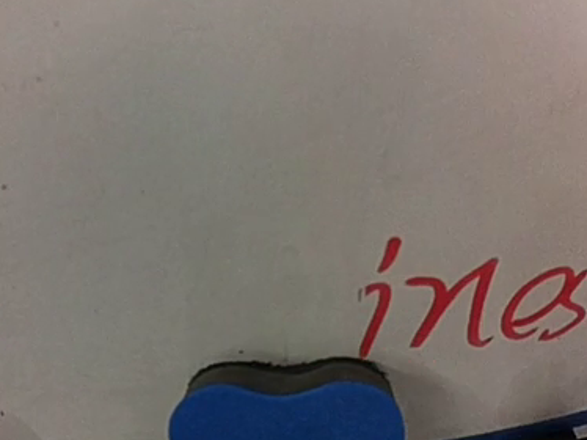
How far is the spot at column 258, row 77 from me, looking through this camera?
Looks like 65mm.
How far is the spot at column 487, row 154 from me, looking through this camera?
Looks like 73mm.
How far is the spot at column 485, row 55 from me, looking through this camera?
Looks like 64mm.
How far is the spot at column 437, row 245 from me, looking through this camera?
Looks like 82mm.
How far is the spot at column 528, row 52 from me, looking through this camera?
Looks like 64mm.
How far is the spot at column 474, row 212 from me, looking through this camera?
Looks like 79mm.
